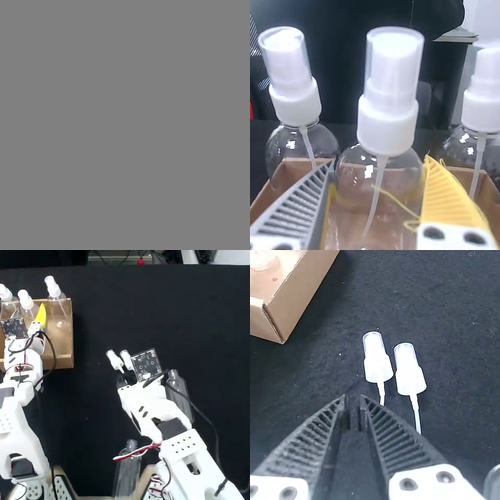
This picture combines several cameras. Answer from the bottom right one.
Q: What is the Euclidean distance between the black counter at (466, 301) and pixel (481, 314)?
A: 2.0 centimeters.
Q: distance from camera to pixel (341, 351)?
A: 21.9 centimeters.
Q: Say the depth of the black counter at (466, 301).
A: 24.4 centimeters.
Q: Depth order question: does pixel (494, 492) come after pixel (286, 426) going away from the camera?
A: No.
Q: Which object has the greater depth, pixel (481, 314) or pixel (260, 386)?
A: Pixel (481, 314).
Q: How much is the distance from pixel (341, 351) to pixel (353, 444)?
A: 8.5 centimeters.
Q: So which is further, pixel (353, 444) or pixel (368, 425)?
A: Pixel (353, 444).
